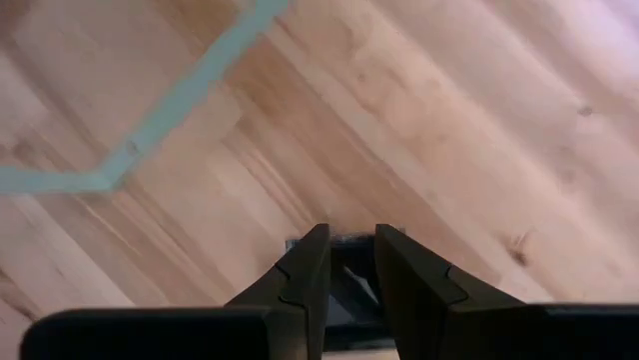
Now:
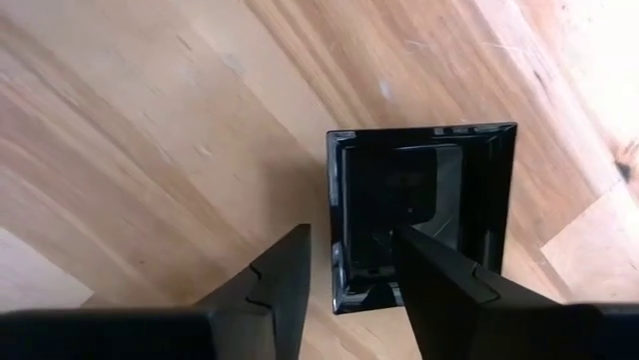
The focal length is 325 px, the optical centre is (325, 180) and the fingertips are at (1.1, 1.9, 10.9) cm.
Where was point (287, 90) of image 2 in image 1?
[267, 211]
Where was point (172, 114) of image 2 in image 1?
[208, 227]
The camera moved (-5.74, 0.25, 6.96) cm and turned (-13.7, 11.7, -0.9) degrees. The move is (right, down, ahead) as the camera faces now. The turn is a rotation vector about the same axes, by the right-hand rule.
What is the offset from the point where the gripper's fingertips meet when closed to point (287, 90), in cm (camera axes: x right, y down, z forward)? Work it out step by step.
In image 1: (267, 211)
Lens distortion: small
Corrected for the turn = (267, 211) rotated by (13.7, -11.7, 0.9) degrees = (194, 131)
Disparity in x = 194 − 287 = -93 px
Pixels from centre = 194 − 325 = -131 px
Depth = (focal length × move right − pixels from centre × move ahead) / disparity = (325 × (-5.74) − (-131) × 6.96) / (-93) = (-1865.5 − (-911.76)) / (-93) = -953.74 / (-93) = 10.3 cm
Right of the camera = (x − centre x) × depth / focal length = (287 − 325) × 10.3 / 325 = -1.2 cm
Down from the camera = (y − centre y) × depth / focal length = (90 − 180) × 10.3 / 325 = -2.9 cm
Offset = (right, down, depth) − fingertips = (-1.2, -2.9, 10.3) − (1.1, 1.9, 10.9) = (-2.3, -4.8, -0.6) cm
If I closed now, would that point be between the fingertips? no
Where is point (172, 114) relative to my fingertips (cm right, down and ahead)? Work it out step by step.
In image 1: (208, 227)
Lens distortion: small
Corrected for the turn = (208, 227) rotated by (13.7, -11.7, 0.9) degrees = (126, 147)
Disparity in x = 126 − 172 = -46 px
Pixels from centre = 126 − 325 = -199 px
Depth = (focal length × move right − pixels from centre × move ahead) / disparity = (325 × (-5.74) − (-199) × 6.96) / (-46) = (-1865.5 − (-1385.04)) / (-46) = -480.46 / (-46) = 10.4 cm
Right of the camera = (x − centre x) × depth / focal length = (172 − 325) × 10.4 / 325 = -4.9 cm
Down from the camera = (y − centre y) × depth / focal length = (114 − 180) × 10.4 / 325 = -2.1 cm
Offset = (right, down, depth) − fingertips = (-4.9, -2.1, 10.4) − (1.1, 1.9, 10.9) = (-6.0, -4.0, -0.5) cm
If I closed now, would that point be between the fingertips? no
